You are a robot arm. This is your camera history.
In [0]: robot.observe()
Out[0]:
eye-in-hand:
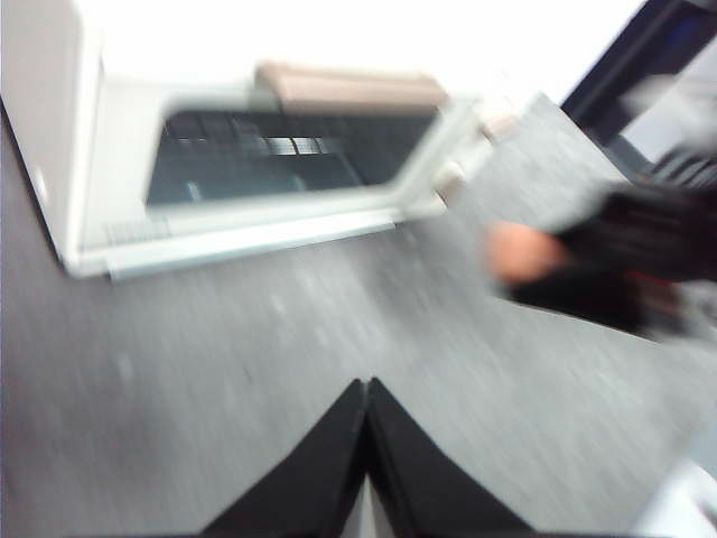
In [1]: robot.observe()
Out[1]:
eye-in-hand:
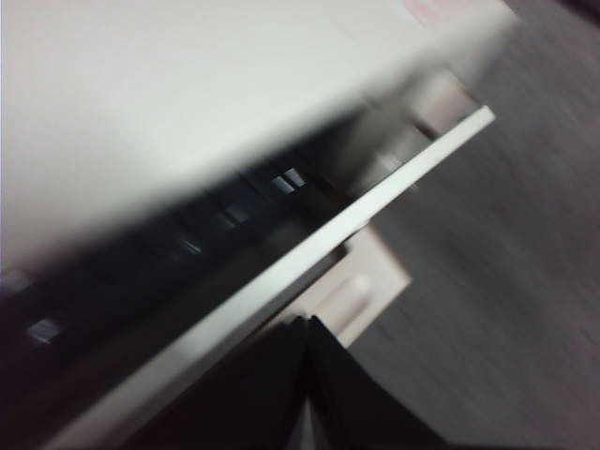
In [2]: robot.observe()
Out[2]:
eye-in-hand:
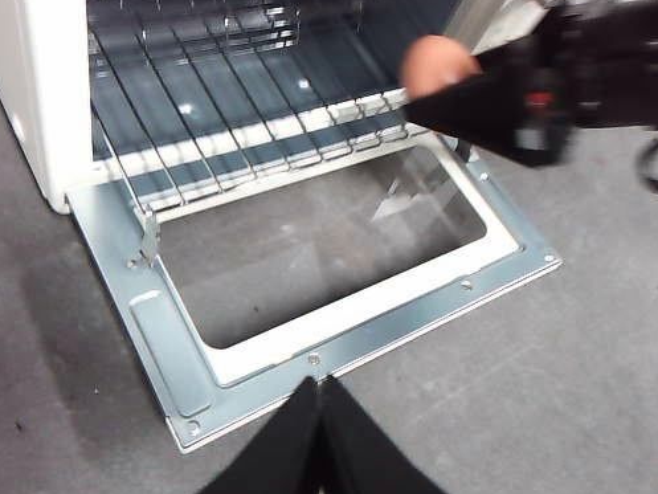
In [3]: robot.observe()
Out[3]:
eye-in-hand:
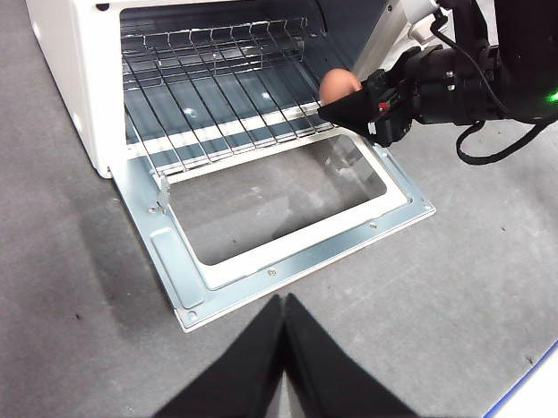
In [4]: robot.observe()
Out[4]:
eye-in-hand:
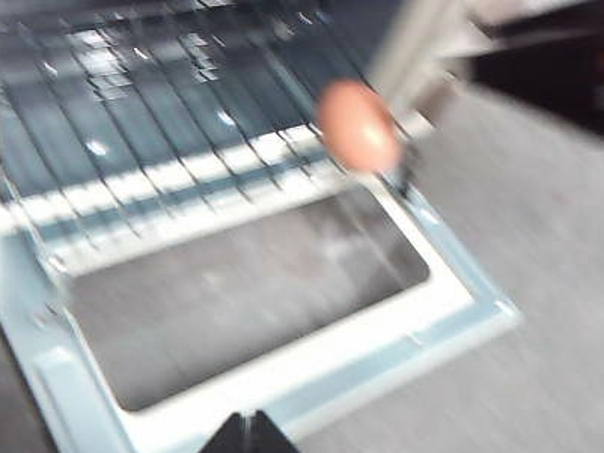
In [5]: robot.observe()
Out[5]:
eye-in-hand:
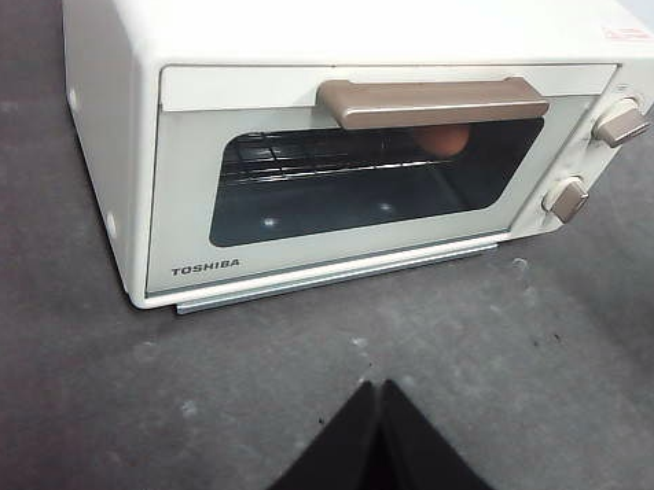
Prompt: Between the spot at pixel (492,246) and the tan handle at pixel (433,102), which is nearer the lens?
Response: the tan handle at pixel (433,102)

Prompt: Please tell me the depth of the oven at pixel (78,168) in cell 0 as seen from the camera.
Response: 10.4 inches

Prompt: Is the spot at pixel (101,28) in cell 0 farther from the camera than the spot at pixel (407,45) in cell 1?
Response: yes

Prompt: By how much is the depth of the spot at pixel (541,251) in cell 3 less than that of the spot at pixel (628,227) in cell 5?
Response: 4.3 inches

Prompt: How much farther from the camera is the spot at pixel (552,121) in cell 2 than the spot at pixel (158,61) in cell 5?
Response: 1.7 inches

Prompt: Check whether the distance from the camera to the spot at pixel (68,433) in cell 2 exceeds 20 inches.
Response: no

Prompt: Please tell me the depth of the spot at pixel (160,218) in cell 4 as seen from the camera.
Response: 16.8 inches

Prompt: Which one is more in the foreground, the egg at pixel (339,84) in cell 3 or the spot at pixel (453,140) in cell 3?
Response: the egg at pixel (339,84) in cell 3

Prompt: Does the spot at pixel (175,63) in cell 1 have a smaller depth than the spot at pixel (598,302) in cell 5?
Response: yes

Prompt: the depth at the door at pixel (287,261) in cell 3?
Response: 14.6 inches

